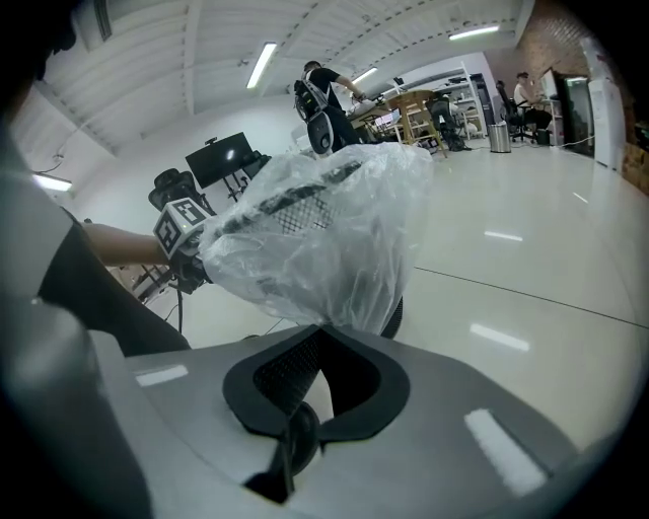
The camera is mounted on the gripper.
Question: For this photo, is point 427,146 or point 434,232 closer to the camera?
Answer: point 434,232

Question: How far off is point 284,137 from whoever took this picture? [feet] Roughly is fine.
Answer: approx. 11 ft

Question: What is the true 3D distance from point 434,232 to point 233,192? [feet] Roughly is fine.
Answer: approx. 11 ft

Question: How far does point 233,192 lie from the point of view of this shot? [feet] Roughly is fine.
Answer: approx. 9 ft

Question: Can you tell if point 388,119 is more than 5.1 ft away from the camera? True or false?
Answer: true

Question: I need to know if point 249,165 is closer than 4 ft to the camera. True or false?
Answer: false

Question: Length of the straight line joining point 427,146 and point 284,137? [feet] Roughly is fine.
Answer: approx. 11 ft

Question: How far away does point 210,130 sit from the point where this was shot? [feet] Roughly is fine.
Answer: approx. 8 ft

